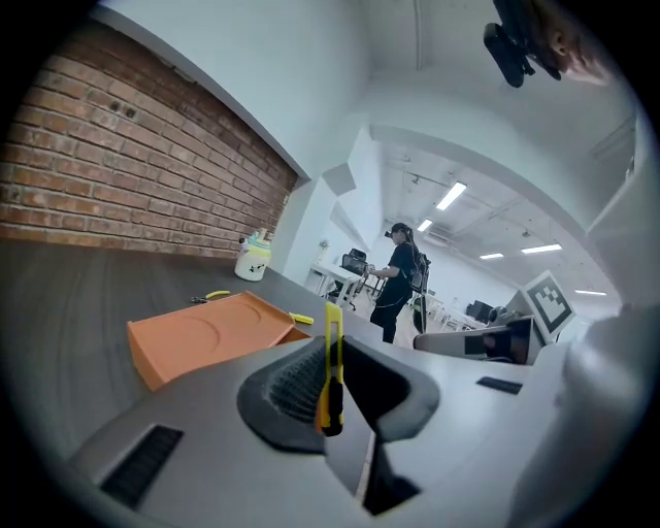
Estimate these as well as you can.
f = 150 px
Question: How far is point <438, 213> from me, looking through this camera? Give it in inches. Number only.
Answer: 154.9

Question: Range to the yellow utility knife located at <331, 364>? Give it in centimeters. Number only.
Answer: 9.8

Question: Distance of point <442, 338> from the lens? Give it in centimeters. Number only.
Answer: 13.6

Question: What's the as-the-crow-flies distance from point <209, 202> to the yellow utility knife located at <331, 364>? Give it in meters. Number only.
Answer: 0.878

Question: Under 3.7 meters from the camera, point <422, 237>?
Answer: No

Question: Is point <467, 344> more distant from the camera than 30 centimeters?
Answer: No

